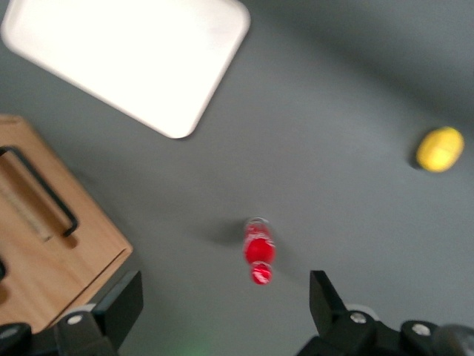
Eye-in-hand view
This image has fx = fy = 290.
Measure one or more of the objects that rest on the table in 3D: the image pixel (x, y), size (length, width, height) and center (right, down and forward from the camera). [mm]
- red soda bottle: [259, 251]; [49, 40, 188]; [39, 115, 504] mm
- yellow lemon: [441, 147]; [86, 59, 53]; [375, -55, 531] mm

